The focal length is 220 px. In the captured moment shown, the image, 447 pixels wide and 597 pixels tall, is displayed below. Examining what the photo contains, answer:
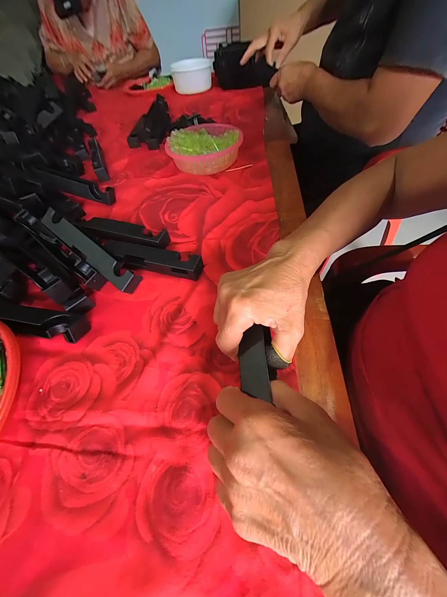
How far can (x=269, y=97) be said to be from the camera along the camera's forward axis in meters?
0.738

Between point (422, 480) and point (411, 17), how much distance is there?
0.616m

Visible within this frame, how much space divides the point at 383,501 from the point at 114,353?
26.7cm

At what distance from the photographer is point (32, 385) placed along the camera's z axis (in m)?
0.253

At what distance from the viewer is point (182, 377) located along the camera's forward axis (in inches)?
9.63

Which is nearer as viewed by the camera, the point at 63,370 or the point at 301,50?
the point at 63,370

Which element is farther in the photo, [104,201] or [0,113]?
[0,113]

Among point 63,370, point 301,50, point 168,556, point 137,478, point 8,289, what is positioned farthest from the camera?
point 301,50

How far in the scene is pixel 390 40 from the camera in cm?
37.9

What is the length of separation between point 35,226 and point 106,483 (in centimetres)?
37.4

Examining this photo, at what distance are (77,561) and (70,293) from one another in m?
0.256

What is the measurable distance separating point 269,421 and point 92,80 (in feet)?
4.403

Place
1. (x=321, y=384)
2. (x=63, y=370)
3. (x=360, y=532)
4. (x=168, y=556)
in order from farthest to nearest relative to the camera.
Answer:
(x=63, y=370), (x=321, y=384), (x=168, y=556), (x=360, y=532)

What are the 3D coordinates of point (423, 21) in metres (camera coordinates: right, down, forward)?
(0.296, -0.411, 0.328)

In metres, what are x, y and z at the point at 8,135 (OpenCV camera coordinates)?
(-0.456, -0.345, 0.470)

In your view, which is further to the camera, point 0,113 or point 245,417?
point 0,113

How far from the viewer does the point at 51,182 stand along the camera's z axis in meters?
0.426

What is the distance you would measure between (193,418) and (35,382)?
0.192 meters

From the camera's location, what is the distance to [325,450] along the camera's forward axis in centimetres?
13.2

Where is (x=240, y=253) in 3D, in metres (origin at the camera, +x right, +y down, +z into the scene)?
(0.027, -0.070, 0.346)

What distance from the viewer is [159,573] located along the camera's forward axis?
0.525 ft

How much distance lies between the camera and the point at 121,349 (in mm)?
270

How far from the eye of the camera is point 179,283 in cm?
32.4
